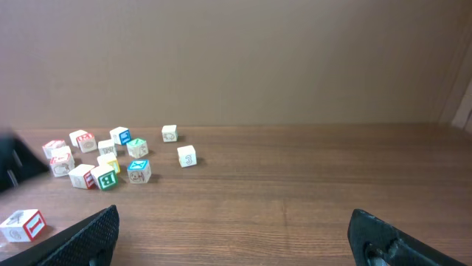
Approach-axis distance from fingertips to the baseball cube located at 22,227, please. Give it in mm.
147 mm
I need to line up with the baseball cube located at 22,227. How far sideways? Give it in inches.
left: 10.5 in
